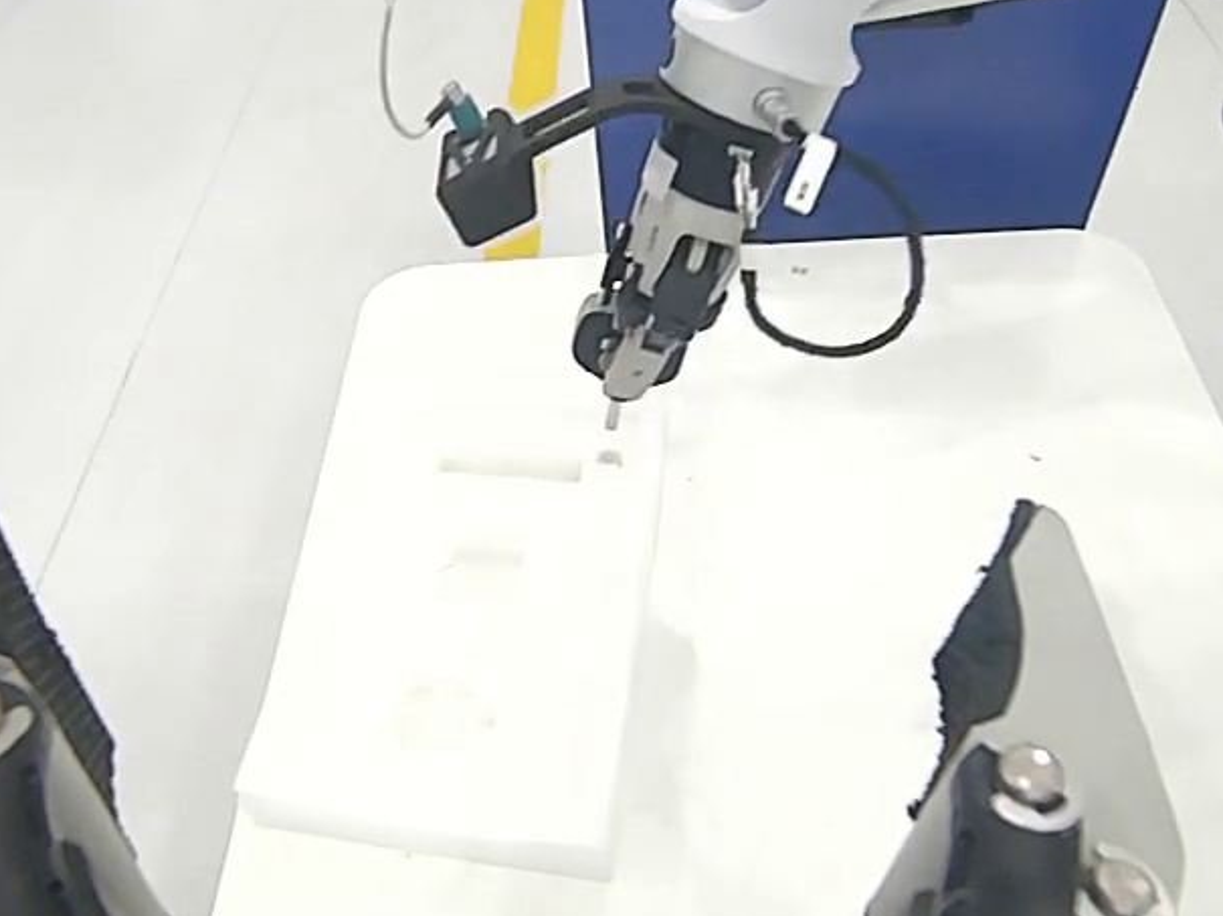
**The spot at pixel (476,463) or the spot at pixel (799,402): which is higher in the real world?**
Of the spot at pixel (476,463) and the spot at pixel (799,402), the spot at pixel (476,463) is higher.

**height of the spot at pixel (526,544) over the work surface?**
Measured up from the work surface, the spot at pixel (526,544) is at 3.1 centimetres.

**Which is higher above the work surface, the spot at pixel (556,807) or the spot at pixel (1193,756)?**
The one that's higher is the spot at pixel (556,807).

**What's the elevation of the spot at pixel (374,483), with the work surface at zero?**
Relative to the work surface, the height of the spot at pixel (374,483) is 2.6 centimetres.

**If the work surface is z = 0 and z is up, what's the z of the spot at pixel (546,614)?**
Relative to the work surface, the height of the spot at pixel (546,614) is 3.4 centimetres.

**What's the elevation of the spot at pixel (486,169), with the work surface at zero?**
Relative to the work surface, the height of the spot at pixel (486,169) is 28.5 centimetres.

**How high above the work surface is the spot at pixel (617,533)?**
Measured up from the work surface, the spot at pixel (617,533) is at 3.2 centimetres.

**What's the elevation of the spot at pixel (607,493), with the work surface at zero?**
Relative to the work surface, the height of the spot at pixel (607,493) is 2.9 centimetres.

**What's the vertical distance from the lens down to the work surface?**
The lens's height over the work surface is 51.7 centimetres.

